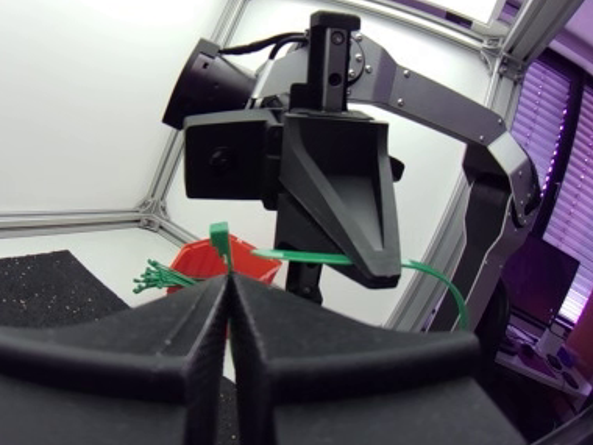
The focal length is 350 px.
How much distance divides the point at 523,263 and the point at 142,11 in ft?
6.264

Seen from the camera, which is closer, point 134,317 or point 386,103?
point 134,317

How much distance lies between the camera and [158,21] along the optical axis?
65.4 cm

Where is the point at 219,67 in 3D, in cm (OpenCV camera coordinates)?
(-5.1, -10.6, 22.2)

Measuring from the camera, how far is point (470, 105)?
0.305 metres

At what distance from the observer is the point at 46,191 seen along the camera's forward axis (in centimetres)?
59.7

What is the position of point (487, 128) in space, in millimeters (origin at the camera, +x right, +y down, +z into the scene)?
(200, -88, 317)

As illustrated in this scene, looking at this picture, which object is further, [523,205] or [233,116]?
[523,205]

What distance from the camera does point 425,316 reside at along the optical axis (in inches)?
29.50

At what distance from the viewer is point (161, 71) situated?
75.1cm

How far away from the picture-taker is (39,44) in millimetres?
430

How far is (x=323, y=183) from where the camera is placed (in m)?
0.132

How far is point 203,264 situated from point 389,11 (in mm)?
722

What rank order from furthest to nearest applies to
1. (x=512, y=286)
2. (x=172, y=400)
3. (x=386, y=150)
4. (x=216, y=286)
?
(x=512, y=286) > (x=386, y=150) > (x=216, y=286) > (x=172, y=400)

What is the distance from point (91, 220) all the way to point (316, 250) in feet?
2.455

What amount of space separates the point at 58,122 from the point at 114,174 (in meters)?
0.234

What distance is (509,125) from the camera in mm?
669

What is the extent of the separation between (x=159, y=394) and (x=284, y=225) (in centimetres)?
12.8

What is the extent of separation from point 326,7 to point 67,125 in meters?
0.688

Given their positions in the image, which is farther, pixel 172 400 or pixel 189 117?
pixel 189 117

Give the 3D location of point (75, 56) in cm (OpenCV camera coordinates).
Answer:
(-40.4, -30.8, 51.4)

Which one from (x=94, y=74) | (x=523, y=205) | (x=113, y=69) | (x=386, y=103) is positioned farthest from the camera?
(x=113, y=69)

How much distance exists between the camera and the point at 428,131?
0.758m
